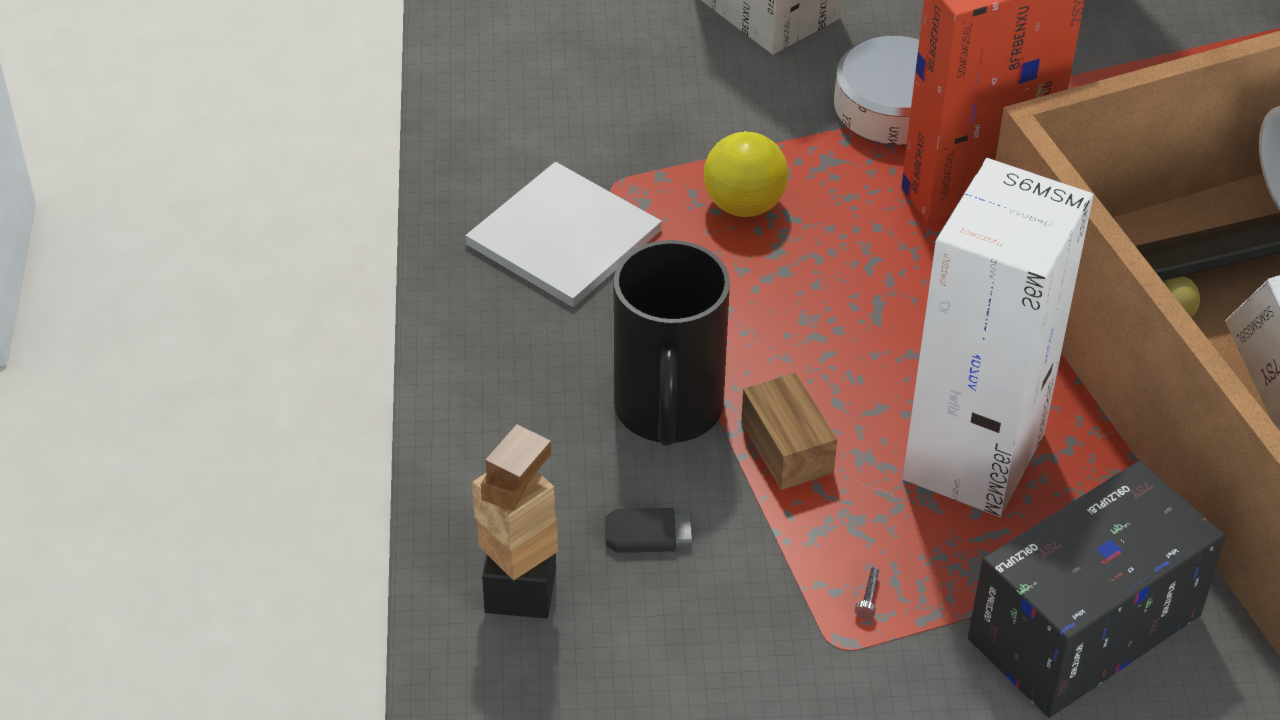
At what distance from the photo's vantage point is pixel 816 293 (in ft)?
5.024

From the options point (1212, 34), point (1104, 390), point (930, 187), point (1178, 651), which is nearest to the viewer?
point (1178, 651)

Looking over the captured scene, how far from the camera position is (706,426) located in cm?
144.5

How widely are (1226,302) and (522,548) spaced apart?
20.34 inches

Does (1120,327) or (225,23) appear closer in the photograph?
(1120,327)

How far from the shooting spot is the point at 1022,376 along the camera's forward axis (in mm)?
1314

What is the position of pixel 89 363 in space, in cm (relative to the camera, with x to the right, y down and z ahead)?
(-60.0, 0.4, 255.2)

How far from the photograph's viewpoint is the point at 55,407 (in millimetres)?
2508

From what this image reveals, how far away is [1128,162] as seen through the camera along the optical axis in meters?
1.543

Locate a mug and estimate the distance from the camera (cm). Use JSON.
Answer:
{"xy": [670, 353], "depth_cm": 136.6}

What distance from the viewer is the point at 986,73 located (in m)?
1.495

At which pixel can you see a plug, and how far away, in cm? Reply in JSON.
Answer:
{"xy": [647, 530], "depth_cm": 138.6}

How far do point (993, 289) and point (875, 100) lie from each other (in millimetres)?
360

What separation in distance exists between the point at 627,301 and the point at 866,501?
0.191 m

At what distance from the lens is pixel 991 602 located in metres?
1.302

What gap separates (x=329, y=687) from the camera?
2266 mm

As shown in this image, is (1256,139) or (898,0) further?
(898,0)

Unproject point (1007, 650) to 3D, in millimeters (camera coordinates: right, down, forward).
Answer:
(206, 163, 1311)

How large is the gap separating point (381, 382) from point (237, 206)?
333 mm
